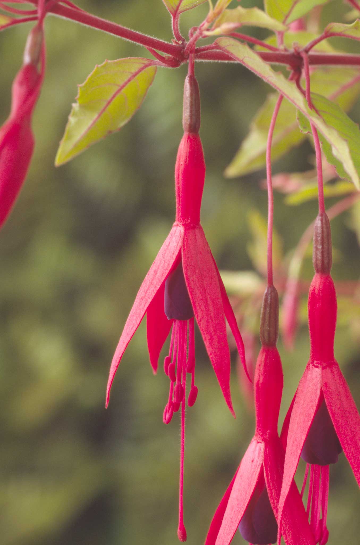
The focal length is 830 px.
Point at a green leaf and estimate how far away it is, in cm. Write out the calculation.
Position in the image: (105, 103)
Opposite edges: (55, 163), (145, 59)
Apparent size = √((145 − 55)² + (163 − 59)²) = 138 px
Physical size ≈ 1.8 cm
Distance = focal length × physical size ÷ apparent size = 830 × 1.8 ÷ 138 = 10.8 cm
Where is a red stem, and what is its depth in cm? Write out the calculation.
Position in the image: (270, 189)
Opposite edges: (268, 284), (281, 95)
Apparent size = √((281 − 268)² + (284 − 95)²) = 189 px
Physical size ≈ 2.4 cm
Distance = focal length × physical size ÷ apparent size = 830 × 2.4 ÷ 189 = 10.5 cm
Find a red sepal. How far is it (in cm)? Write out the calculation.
Position in the image: (207, 304)
Opposite edges: (190, 229), (234, 415)
Apparent size = √((234 − 190)² + (415 − 229)²) = 191 px
Physical size ≈ 2.2 cm
Distance = focal length × physical size ÷ apparent size = 830 × 2.2 ÷ 191 = 9.6 cm
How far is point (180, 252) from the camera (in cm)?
9.7
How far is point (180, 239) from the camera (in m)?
0.10
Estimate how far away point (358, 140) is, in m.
0.11
